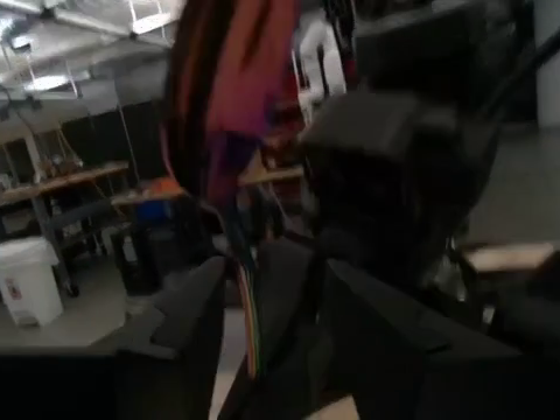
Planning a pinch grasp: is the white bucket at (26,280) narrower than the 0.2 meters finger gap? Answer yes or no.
No.

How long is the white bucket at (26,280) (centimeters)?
About 68.0 centimeters, I think.

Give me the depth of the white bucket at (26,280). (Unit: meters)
It's 2.739 meters away.

